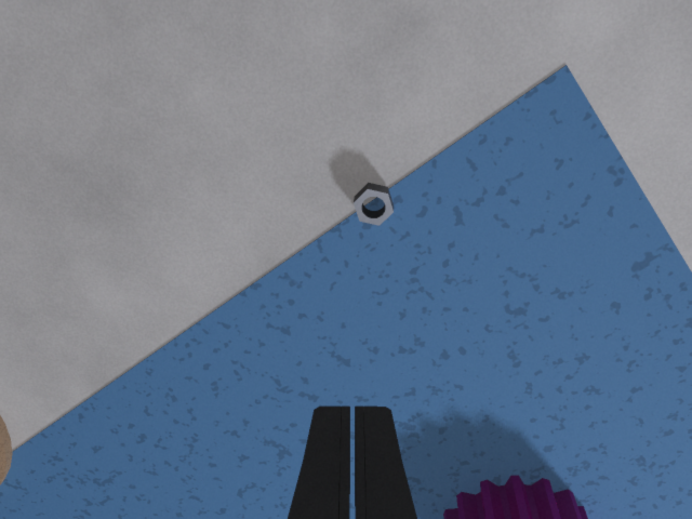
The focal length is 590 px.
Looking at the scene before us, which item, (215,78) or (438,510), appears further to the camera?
(438,510)

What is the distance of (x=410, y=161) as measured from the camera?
0.515 feet

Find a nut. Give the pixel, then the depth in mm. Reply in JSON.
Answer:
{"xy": [370, 214], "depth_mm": 161}

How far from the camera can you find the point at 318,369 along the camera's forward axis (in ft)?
0.63

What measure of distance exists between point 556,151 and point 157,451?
0.17 m

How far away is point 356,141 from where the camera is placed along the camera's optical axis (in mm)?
155

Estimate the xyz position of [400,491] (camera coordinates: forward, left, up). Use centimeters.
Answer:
(9.7, -0.9, -3.8)

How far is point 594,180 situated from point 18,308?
0.580 ft

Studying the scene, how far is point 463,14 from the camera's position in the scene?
13.9 centimetres

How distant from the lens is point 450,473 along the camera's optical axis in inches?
8.32

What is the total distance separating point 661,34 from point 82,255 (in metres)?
0.17

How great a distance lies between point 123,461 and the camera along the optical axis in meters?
0.22

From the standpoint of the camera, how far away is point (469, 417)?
7.80 inches

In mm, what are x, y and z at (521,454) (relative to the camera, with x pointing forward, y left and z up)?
(205, -61, -68)

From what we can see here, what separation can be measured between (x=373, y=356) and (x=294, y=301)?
32mm

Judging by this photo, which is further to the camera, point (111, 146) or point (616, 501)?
point (616, 501)

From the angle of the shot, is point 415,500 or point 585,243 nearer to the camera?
point 585,243

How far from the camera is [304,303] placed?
180 millimetres
